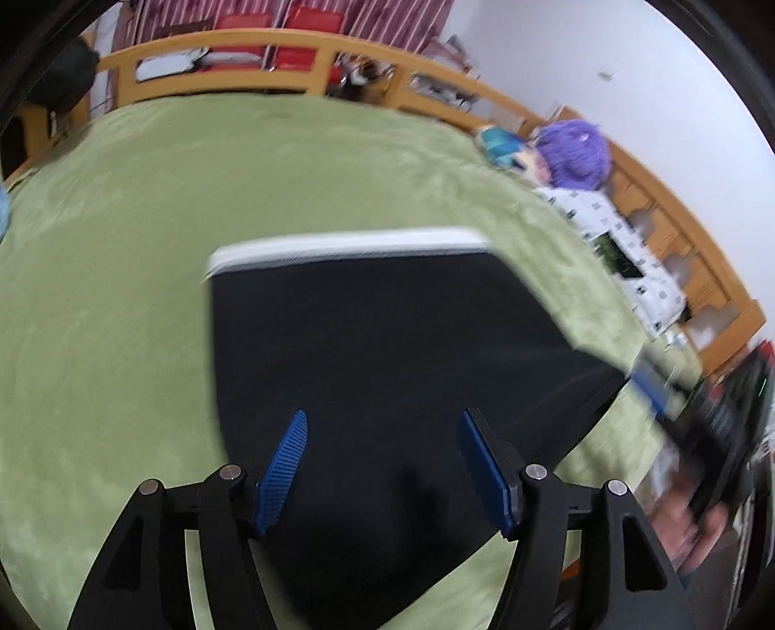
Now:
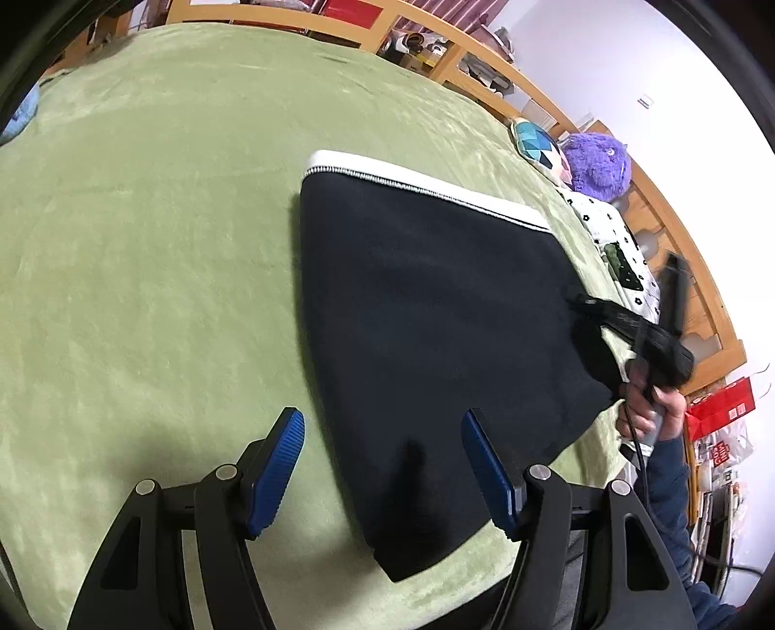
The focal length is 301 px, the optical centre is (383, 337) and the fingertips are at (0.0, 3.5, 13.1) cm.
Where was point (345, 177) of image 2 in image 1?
[243, 272]
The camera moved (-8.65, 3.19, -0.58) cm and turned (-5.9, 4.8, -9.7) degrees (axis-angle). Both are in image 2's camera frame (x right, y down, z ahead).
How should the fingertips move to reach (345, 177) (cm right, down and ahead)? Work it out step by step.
Same point in image 1: (243, 272)
Lens distortion: noticeable, but triangulation still works here
Corrected for the turn = (243, 272) rotated by (5.9, -4.8, 9.7) degrees = (223, 208)
Disparity in x = 223 - 345 = -122 px
Pixels from centre = 223 - 383 = -160 px
Depth = (focal length * move right - pixels from centre * move ahead) / disparity = (301 * (-8.65) - (-160) * (-0.58)) / (-122) = (-2603.65 - 92.8) / (-122) = -2696.45 / (-122) = 22.1 cm
Right of the camera: about -3.1 cm
Down from the camera: about -13.2 cm
Offset = (right, down, depth) - fingertips = (-3.1, -13.2, 22.1) - (0.0, 3.5, 13.1) = (-3.1, -16.7, 9.0) cm
Would the fingertips close on that exact spot? no
